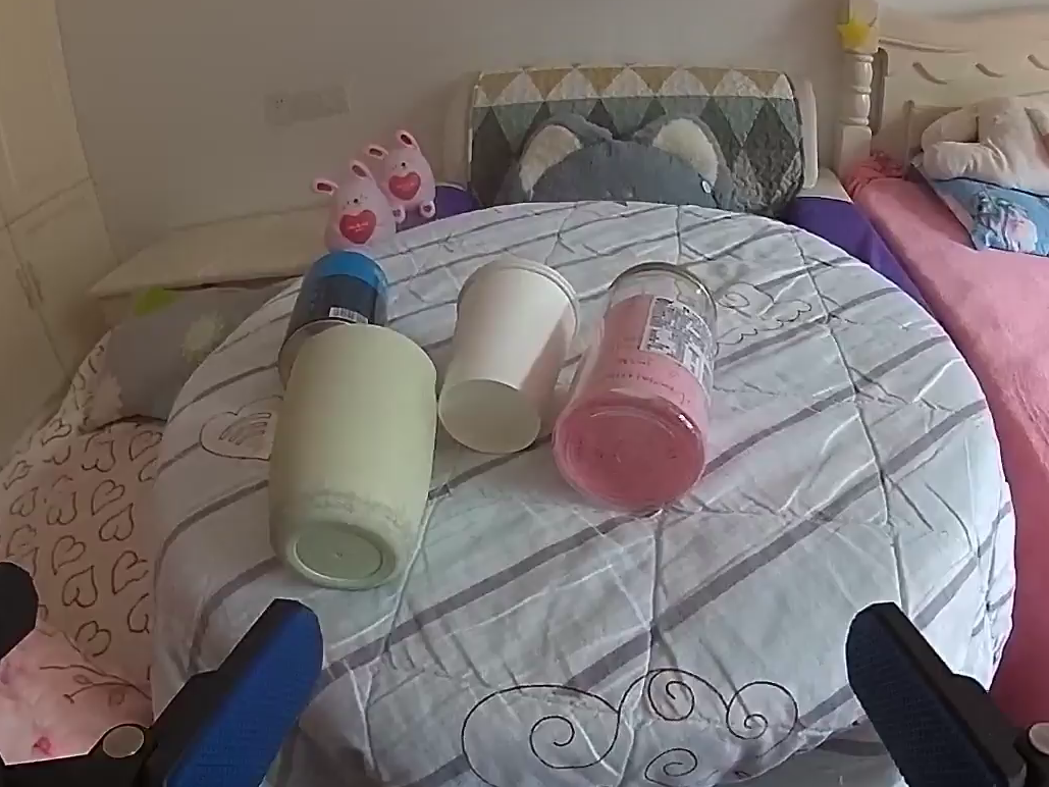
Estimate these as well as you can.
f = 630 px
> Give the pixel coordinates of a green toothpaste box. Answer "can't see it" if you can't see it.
can't see it
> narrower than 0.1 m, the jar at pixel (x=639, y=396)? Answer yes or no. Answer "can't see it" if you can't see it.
yes
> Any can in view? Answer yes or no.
yes
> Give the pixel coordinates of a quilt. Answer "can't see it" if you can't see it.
(x=592, y=598)
